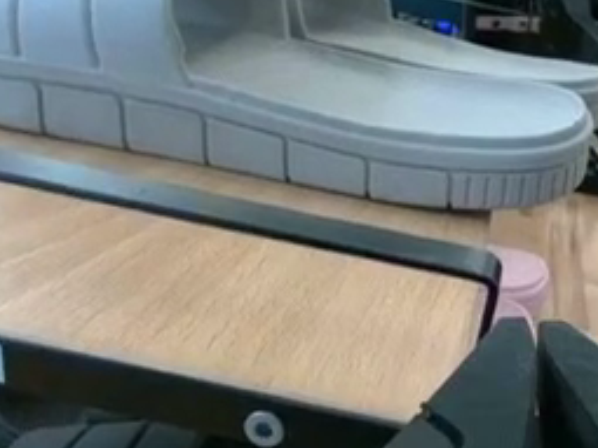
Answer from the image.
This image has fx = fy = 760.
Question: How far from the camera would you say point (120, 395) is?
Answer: Approximately 14.2 cm

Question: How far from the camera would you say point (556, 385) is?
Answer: Approximately 8.2 cm

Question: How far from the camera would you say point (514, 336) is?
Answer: Approximately 9.5 cm

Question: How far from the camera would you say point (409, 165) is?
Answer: Approximately 22.8 cm

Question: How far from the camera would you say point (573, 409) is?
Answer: Approximately 7.6 cm

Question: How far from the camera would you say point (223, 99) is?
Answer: Approximately 23.8 cm

